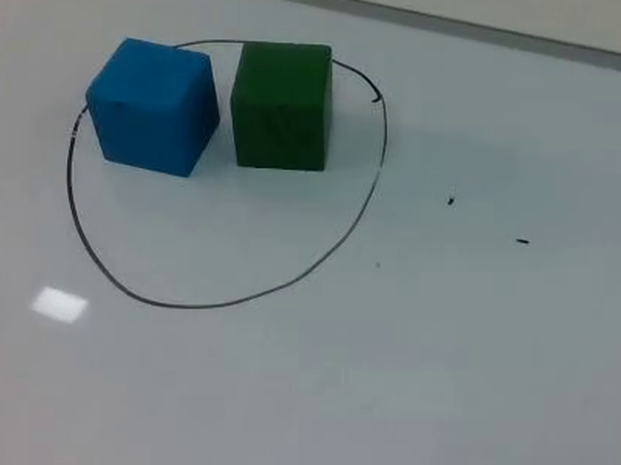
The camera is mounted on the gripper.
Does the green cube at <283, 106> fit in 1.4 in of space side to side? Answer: no
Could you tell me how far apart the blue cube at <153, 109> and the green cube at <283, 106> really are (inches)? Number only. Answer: 2.6
